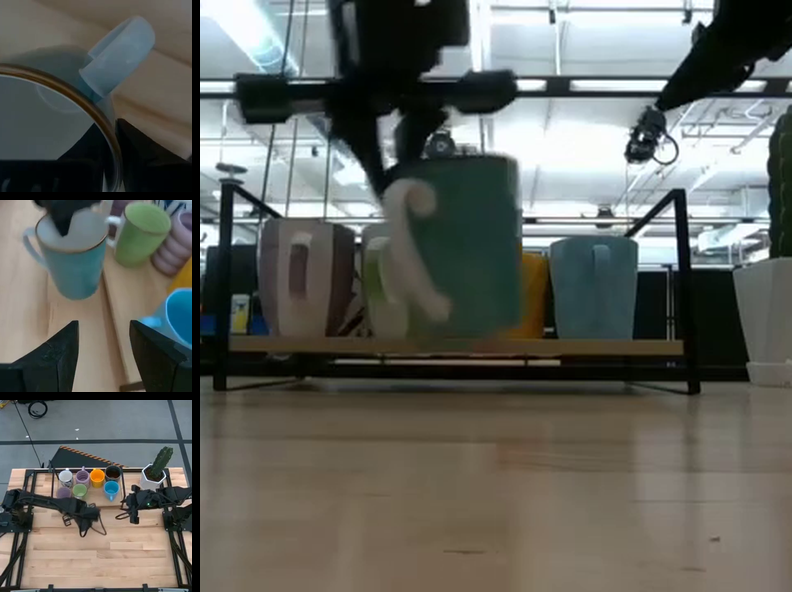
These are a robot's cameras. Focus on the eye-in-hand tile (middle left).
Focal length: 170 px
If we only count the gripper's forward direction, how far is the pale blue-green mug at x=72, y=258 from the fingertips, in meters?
About 0.130 meters, forward only.

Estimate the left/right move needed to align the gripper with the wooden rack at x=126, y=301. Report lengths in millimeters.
Estimate: 58 millimeters to the right.

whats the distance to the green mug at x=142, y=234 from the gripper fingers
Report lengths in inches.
8.9 inches.

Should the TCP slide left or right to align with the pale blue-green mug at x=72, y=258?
Left for the pale blue-green mug at x=72, y=258.

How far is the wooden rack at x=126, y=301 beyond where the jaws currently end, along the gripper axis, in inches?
Approximately 8.2 inches.

